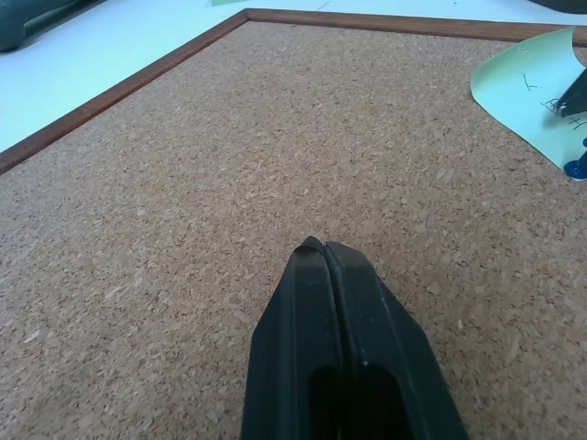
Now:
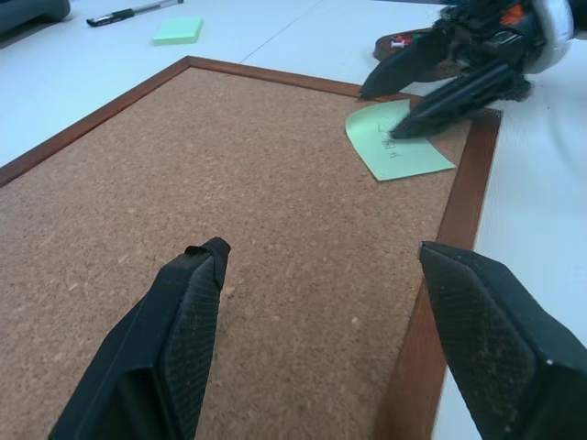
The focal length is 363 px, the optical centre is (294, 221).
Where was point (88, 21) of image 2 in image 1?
out of view
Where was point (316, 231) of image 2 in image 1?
[439, 264]
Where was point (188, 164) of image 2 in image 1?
[229, 143]
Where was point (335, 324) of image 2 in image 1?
out of view
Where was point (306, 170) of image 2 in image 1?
[413, 152]
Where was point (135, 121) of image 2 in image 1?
[171, 88]
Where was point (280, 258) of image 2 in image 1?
hidden
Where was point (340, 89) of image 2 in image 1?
[459, 30]
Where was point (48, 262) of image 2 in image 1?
[14, 290]
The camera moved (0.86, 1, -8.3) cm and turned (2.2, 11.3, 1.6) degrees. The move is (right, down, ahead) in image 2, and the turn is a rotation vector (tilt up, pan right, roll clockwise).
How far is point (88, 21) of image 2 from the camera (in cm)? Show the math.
In image 1: out of view, so can't triangulate
Depth by eye ≈ 48.7 cm
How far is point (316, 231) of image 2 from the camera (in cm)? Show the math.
In image 1: (439, 264)
Lens distortion: small
With the camera's turn undone = (439, 264) rotated by (-2.2, -11.3, -1.6) degrees = (363, 273)
Parallax in x = 363 - 316 = 47 px
Pixels from centre = 363 - 294 = 69 px
Depth = (focal length · move right - pixels from centre · move ahead) / parallax = (363 · 0.86 - 69 · (-8.3)) / 47 = (312.18 - (-572.7)) / 47 = 884.88 / 47 = 18.8 cm
